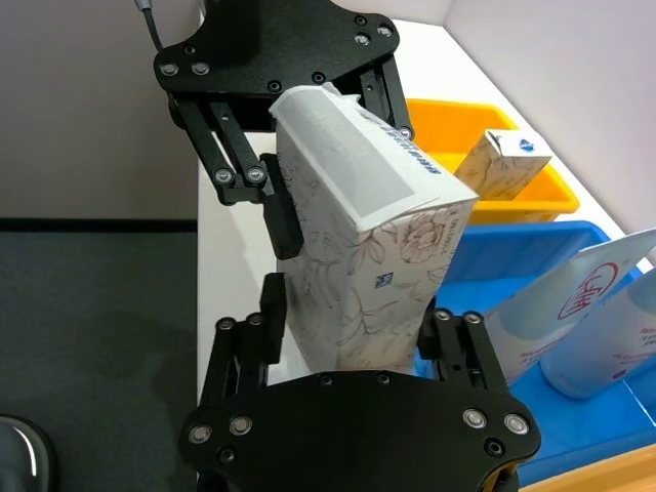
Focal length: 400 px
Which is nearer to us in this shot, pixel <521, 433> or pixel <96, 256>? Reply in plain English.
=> Pixel <521, 433>, by the look of it.
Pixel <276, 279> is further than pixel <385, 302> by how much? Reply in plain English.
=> Something like 0.032 metres.
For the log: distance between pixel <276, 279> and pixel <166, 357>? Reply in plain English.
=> Close to 0.903 metres.
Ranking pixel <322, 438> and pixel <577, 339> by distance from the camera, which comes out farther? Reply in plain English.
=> Probably pixel <577, 339>.
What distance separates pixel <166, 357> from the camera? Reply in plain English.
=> Its depth is about 0.951 metres.
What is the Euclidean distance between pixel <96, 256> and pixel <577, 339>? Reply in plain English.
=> 1.172 metres
